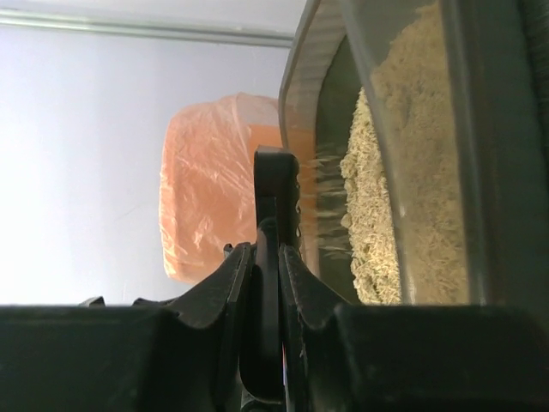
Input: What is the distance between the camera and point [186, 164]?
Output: about 39 cm
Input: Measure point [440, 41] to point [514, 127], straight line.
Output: about 6 cm
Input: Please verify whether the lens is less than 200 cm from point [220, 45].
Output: yep
